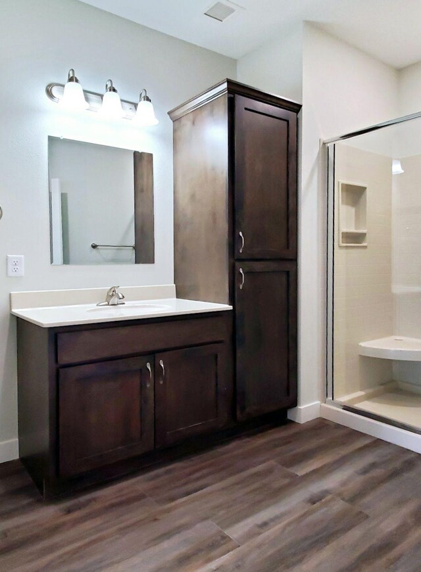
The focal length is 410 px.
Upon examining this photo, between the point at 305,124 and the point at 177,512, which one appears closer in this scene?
the point at 177,512

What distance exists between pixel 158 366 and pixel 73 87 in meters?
1.55

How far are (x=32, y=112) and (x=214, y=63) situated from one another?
4.57 ft

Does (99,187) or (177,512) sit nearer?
(177,512)

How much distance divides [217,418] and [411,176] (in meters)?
2.30

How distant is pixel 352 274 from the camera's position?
3.03 metres

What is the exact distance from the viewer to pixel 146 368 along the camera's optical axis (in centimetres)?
204

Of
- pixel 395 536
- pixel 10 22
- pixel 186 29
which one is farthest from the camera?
pixel 186 29

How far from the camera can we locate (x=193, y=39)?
2.77 metres

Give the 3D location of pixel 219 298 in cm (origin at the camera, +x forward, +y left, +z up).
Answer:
(246, -5, -7)

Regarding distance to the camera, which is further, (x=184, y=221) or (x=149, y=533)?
(x=184, y=221)

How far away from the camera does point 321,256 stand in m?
2.85

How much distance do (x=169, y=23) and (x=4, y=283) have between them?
1864mm

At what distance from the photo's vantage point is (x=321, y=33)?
107 inches

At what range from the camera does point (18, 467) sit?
2143 mm

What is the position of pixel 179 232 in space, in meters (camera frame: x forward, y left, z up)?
(2.72, 0.20, 0.35)

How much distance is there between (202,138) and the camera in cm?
251

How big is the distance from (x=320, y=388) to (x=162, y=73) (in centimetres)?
235

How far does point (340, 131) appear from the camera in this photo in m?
2.92

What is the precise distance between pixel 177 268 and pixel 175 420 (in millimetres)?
1008

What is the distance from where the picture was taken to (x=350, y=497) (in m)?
1.85

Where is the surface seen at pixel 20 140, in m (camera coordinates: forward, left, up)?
(2.18, 1.00, 0.77)

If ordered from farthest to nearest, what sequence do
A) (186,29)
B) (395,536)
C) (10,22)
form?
(186,29), (10,22), (395,536)
